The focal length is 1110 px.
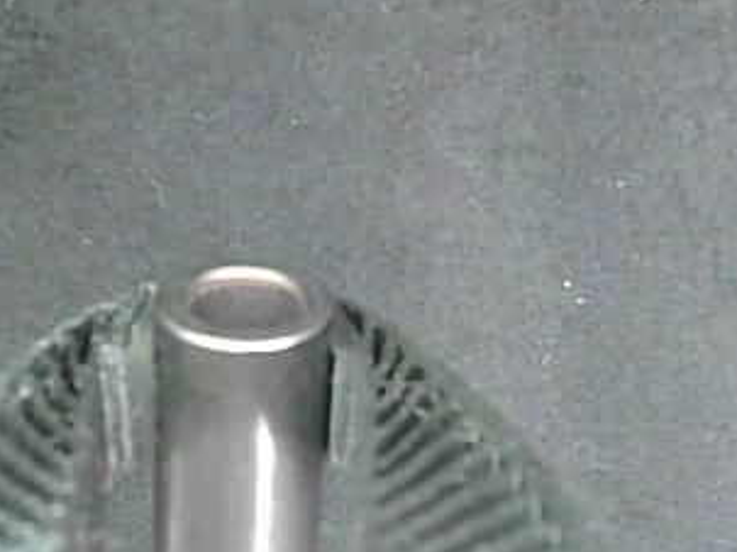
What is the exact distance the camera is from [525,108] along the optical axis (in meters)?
0.191

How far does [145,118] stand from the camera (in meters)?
0.185

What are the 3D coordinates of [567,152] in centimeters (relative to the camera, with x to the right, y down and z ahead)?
(3.4, -2.1, 19.4)

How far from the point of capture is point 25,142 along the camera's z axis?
0.185 m

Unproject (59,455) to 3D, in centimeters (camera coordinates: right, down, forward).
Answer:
(-2.8, 1.6, 10.1)

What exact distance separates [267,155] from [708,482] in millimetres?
100

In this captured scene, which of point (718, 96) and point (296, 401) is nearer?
point (296, 401)

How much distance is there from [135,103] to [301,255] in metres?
0.039

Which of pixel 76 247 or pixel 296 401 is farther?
pixel 76 247

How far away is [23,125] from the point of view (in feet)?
0.604

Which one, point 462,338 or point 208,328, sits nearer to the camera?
point 208,328

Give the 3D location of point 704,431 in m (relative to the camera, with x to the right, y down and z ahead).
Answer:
(0.060, 0.027, 0.212)

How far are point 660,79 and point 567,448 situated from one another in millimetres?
69

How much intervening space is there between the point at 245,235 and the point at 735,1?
91 millimetres

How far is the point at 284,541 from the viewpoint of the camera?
0.128m

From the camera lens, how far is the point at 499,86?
7.44 inches

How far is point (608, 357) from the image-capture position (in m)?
0.206

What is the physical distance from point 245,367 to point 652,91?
0.105m

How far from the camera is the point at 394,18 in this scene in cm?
18.4

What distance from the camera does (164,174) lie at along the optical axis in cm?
18.9

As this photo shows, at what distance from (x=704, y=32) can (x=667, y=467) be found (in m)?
0.079
